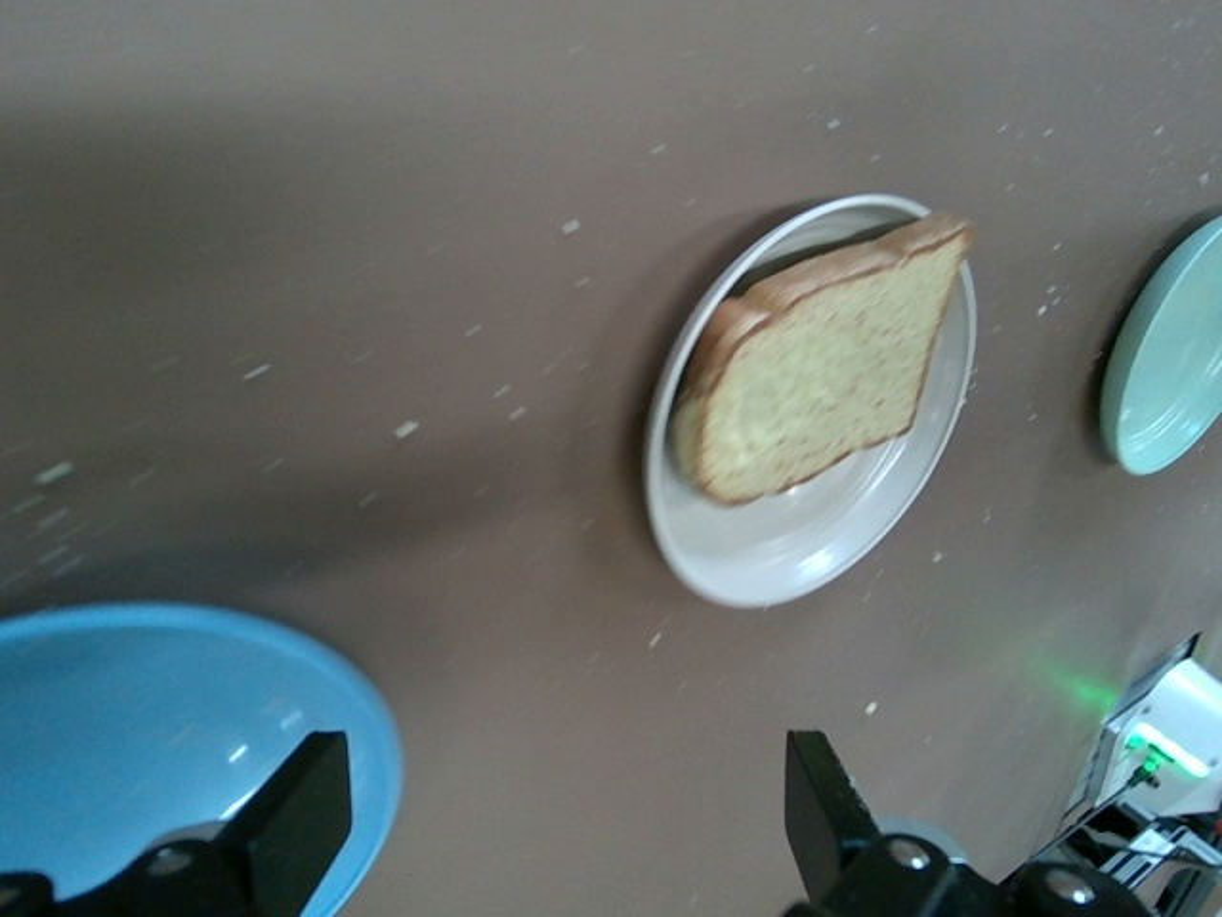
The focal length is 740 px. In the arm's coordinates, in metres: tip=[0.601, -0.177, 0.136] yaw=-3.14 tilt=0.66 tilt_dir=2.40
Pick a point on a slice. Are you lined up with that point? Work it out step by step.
Slice: pixel (808, 367)
Going straight down, the gripper lands at: (397, 478)
Error right in the picture ≈ 0.170 m
Error up in the picture ≈ 0.016 m
Picture right, in the arm's axes = (cos(yaw), sin(yaw)) = (cos(-3.14), sin(-3.14)) = (-1.000, -0.002)
Picture up, in the arm's axes = (-sin(yaw), cos(yaw)) = (0.002, -1.000)
Move = error right · picture right + error up · picture up = 0.170 · (-1.000, -0.002) + 0.016 · (0.002, -1.000) = (-0.170, -0.016) m
Goal = tip + move = (0.601, -0.177) + (-0.170, -0.016) = (0.431, -0.193) m
Length of the move = √((-0.170)² + (-0.016)²) = 0.171 m
Lined up (within 0.02 m)? 0.171 ≥ 0.02, so no
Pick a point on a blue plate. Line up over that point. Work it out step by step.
Blue plate: pixel (149, 715)
Going straight down, the gripper lands at: (397, 478)
Error right in the picture ≈ -0.097 m
Error up in the picture ≈ -0.059 m
Picture right, in the arm's axes = (cos(yaw), sin(yaw)) = (cos(-3.14), sin(-3.14)) = (-1.000, -0.002)
Picture up, in the arm's axes = (-sin(yaw), cos(yaw)) = (0.002, -1.000)
Move = error right · picture right + error up · picture up = -0.097 · (-1.000, -0.002) + (-0.059) · (0.002, -1.000) = (0.097, 0.059) m
Goal = tip + move = (0.601, -0.177) + (0.097, 0.059) = (0.698, -0.118) m
Length of the move = √(0.097² + 0.059²) = 0.114 m
Lined up to begin with (within 0.02 m)? 0.114 ≥ 0.02, so no
